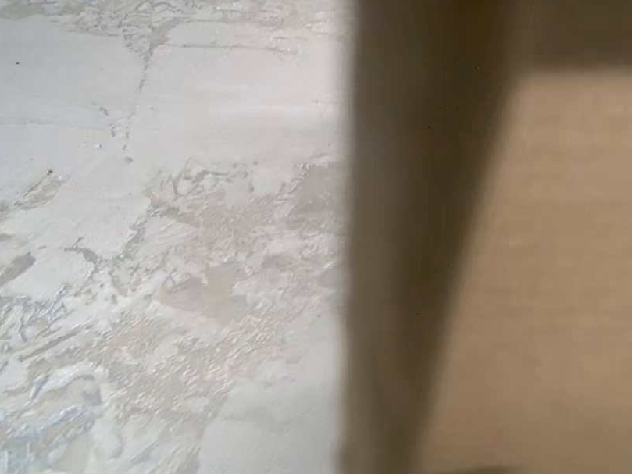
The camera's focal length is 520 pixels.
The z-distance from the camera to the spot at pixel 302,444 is 0.18 meters.
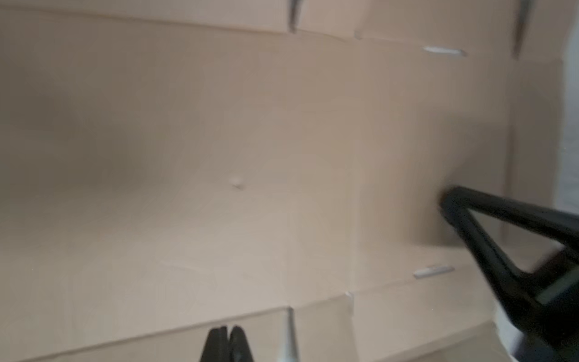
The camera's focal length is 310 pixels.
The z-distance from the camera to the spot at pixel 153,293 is 0.15 meters.
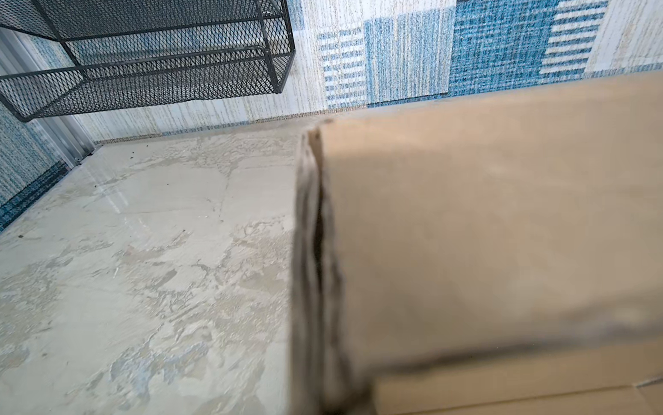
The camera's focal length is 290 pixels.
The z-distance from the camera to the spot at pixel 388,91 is 0.47 meters.
